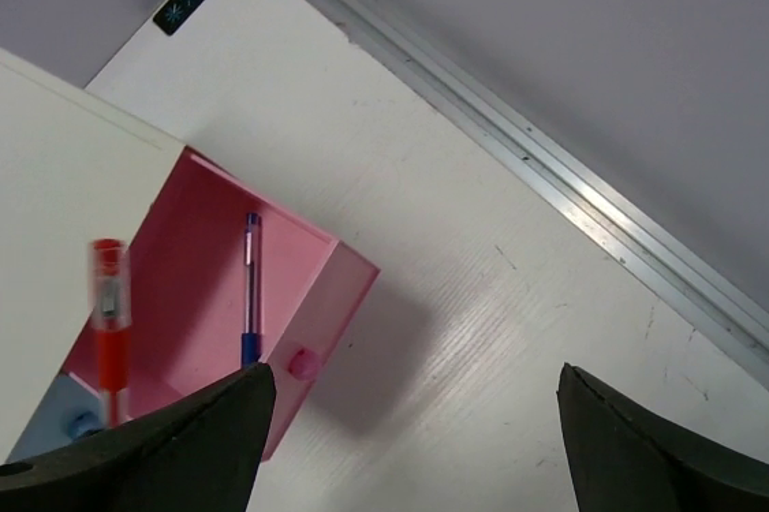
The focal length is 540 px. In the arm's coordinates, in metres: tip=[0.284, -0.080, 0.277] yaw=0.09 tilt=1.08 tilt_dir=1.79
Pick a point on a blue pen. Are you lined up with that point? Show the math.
Blue pen: at (250, 344)
Where the gripper would land if it went straight down: (512, 402)
Offset right in the image ~ -0.163 m
Offset up in the image ~ 0.036 m
Image right, in the arm's axes = (cos(yaw), sin(yaw)) = (cos(0.09), sin(0.09)) = (0.996, 0.090)
Image up, in the arm's axes = (-sin(yaw), cos(yaw)) = (-0.090, 0.996)
Move = offset right * image right + offset up * image up = -0.163 * (0.996, 0.090) + 0.036 * (-0.090, 0.996) = (-0.166, 0.021) m
Target = tip + move = (0.284, -0.080) + (-0.166, 0.021) = (0.118, -0.059) m
Length of the move = sqrt((-0.166)**2 + 0.021**2) = 0.167 m
Lined up (within 0.02 m)? 0.167 >= 0.02, so no
